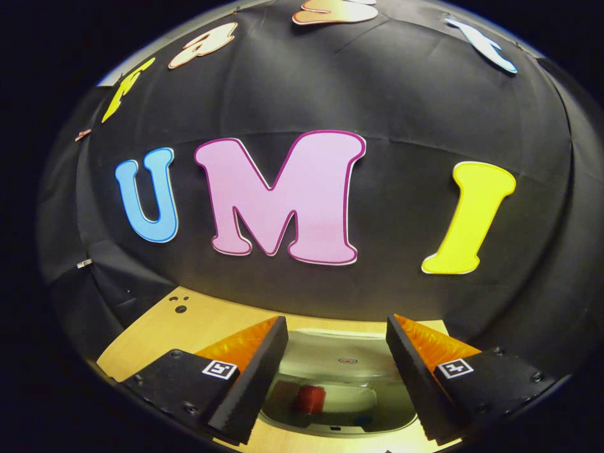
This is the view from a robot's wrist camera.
**Question:** What's the length of the vector from the point at (385, 302) to the point at (194, 333) in millimetres? Answer in JSON.
**Answer:** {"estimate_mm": 631}

**Question:** Compute the depth of the point at (385, 302) in camera coordinates. Measure in millimetres. Answer in JSON.
**Answer:** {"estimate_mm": 469}

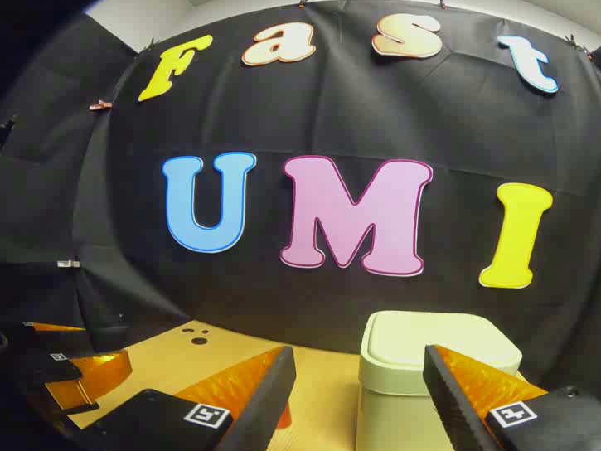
**Question:** What's the length of the vector from the point at (542, 220) to the point at (210, 79) in millimetres? Answer in JSON.
**Answer:** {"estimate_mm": 1000}

**Question:** Compute the depth of the point at (352, 404) in camera coordinates. Measure in millimetres. Answer in JSON.
**Answer:** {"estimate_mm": 454}

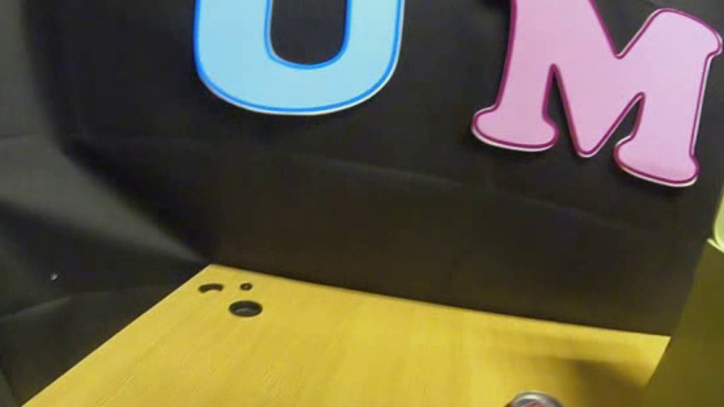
**Question:** What's the length of the vector from the point at (623, 356) to the point at (284, 386) in millimetres? Answer in JSON.
**Answer:** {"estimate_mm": 575}

**Question:** Compute the depth of the point at (623, 356) in camera coordinates. Measure in millimetres. Answer in JSON.
**Answer:** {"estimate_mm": 585}

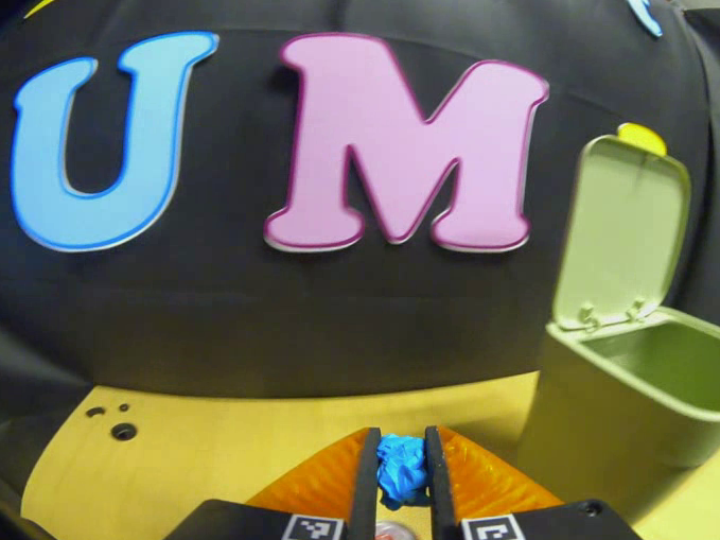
**Question:** What's the length of the vector from the point at (232, 123) to the point at (555, 359) in millimetres? Answer in JSON.
**Answer:** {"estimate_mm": 427}

**Question:** Compute the depth of the point at (141, 262) in camera coordinates. Measure in millimetres. Answer in JSON.
**Answer:** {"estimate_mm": 381}

